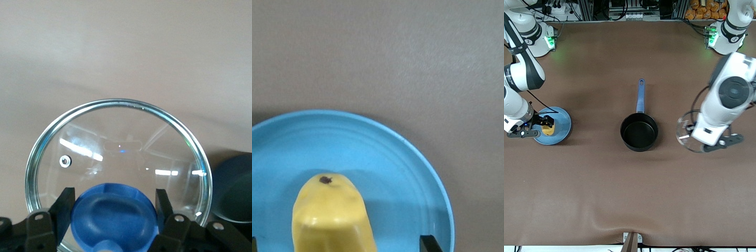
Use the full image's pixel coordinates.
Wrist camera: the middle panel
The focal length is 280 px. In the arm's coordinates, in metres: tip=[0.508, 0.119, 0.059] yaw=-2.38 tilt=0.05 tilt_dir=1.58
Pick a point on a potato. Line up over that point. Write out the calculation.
Potato: pixel (333, 238)
Going straight down, the gripper lands at: (339, 242)
Offset right in the image: about -0.003 m
Offset up in the image: about 0.003 m
Image right, in the arm's axes = (cos(yaw), sin(yaw)) = (cos(-2.38), sin(-2.38)) = (-0.724, -0.690)
Image up, in the arm's axes = (-sin(yaw), cos(yaw)) = (0.690, -0.724)
Move = offset right * image right + offset up * image up = -0.003 * (-0.724, -0.690) + 0.003 * (0.690, -0.724) = (0.004, 0.000) m
Target = tip + move = (0.508, 0.119) + (0.004, 0.000) = (0.512, 0.119) m
Distance to move = sqrt(0.004^2 + 0.000^2) = 0.004 m
Lined up before moving (within 0.02 m)? 0.004 < 0.02, so yes
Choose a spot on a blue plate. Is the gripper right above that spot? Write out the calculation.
Blue plate: pixel (256, 178)
Going straight down, the gripper lands at: (339, 242)
Offset right in the image: about -0.069 m
Offset up in the image: about 0.025 m
Image right, in the arm's axes = (cos(yaw), sin(yaw)) = (cos(-2.38), sin(-2.38)) = (-0.724, -0.690)
Image up, in the arm's axes = (-sin(yaw), cos(yaw)) = (0.690, -0.724)
Move = offset right * image right + offset up * image up = -0.069 * (-0.724, -0.690) + 0.025 * (0.690, -0.724) = (0.067, 0.030) m
Target = tip + move = (0.508, 0.119) + (0.067, 0.030) = (0.575, 0.149) m
Distance to move = sqrt(0.067^2 + 0.030^2) = 0.073 m
Lined up (within 0.02 m)? 0.073 >= 0.02, so no
